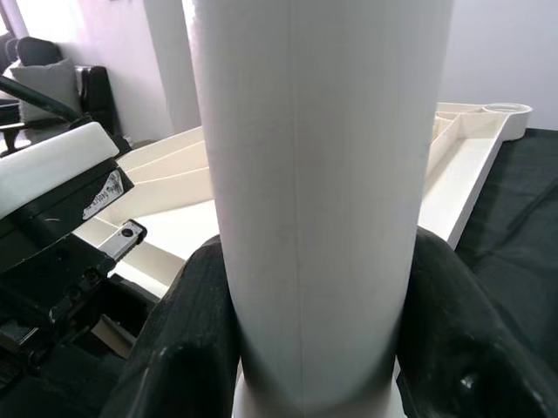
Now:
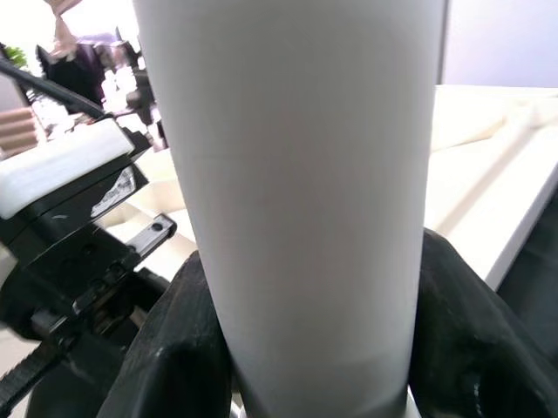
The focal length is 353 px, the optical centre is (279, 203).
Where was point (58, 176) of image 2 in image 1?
[54, 174]
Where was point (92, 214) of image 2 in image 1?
[84, 217]
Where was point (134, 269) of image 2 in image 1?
[107, 275]
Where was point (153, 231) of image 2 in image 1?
[124, 236]
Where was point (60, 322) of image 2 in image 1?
[31, 334]
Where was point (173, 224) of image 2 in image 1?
[143, 229]
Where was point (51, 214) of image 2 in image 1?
[43, 216]
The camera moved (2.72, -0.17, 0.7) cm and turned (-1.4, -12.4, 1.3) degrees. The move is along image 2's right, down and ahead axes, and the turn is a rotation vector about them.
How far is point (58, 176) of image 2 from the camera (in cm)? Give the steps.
In image 1: (54, 174)
Lens distortion: small
Corrected for the turn = (54, 174) rotated by (1.4, 12.4, -1.3) degrees = (149, 172)
Shift in x = 149 − 58 = 91 px
Pixels from centre = 149 − 279 = -130 px
Depth = (focal length × move right − pixels from centre × move ahead) / shift = (353 × 2.72 − (-130) × 0.7) / 91 = (960.16 − (-91)) / 91 = 1051.16 / 91 = 11.6 cm
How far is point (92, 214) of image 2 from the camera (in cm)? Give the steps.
In image 1: (84, 217)
Lens distortion: small
Corrected for the turn = (84, 217) rotated by (1.4, 12.4, -1.3) degrees = (175, 211)
Shift in x = 175 − 92 = 83 px
Pixels from centre = 175 − 279 = -104 px
Depth = (focal length × move right − pixels from centre × move ahead) / shift = (353 × 2.72 − (-104) × 0.7) / 83 = (960.16 − (-72.8)) / 83 = 1032.96 / 83 = 12.4 cm
